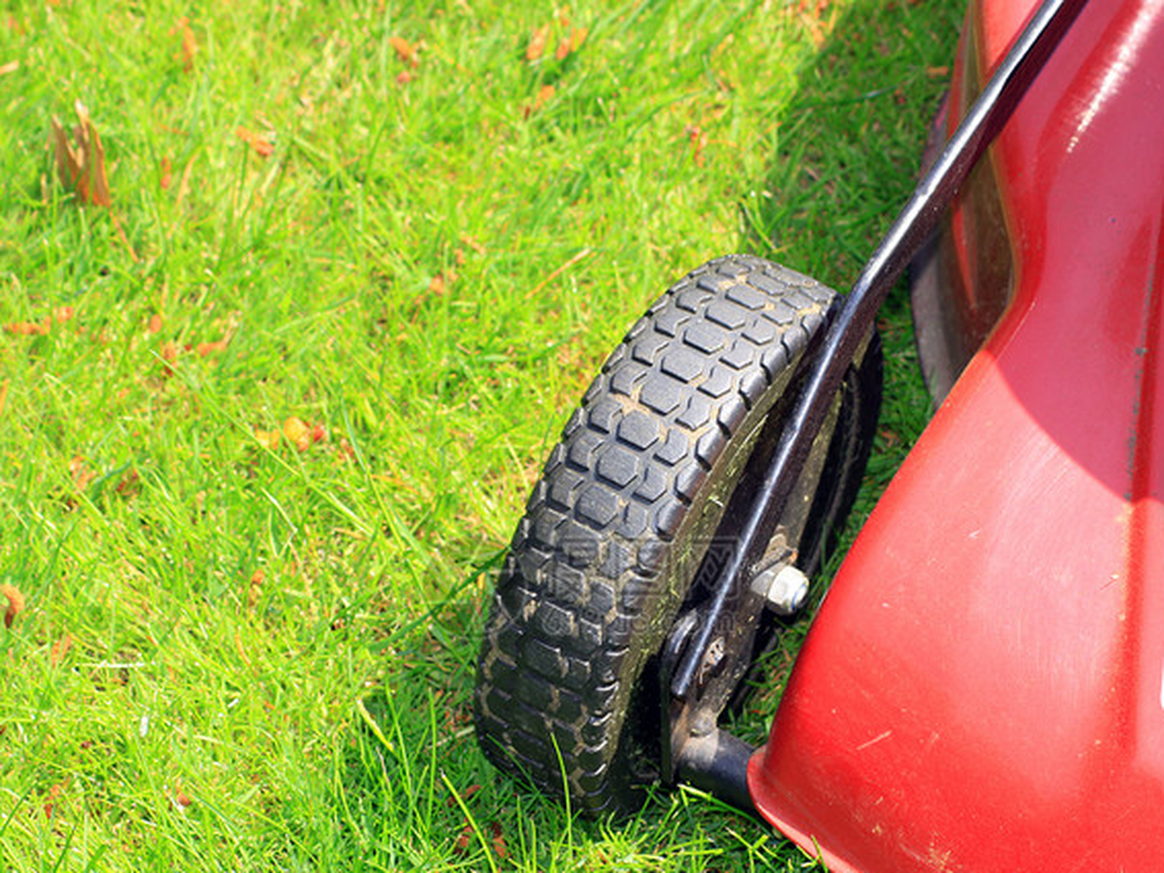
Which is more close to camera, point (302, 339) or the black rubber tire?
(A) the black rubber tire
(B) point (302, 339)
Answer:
(A) the black rubber tire
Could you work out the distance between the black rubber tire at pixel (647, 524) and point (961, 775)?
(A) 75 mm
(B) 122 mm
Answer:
(B) 122 mm
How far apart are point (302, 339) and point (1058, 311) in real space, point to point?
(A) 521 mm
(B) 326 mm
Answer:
(B) 326 mm
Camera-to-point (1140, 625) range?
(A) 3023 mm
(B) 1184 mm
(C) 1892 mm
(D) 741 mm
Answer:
(D) 741 mm
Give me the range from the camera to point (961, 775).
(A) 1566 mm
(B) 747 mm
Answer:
(B) 747 mm
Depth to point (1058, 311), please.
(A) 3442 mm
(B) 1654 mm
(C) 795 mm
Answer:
(C) 795 mm
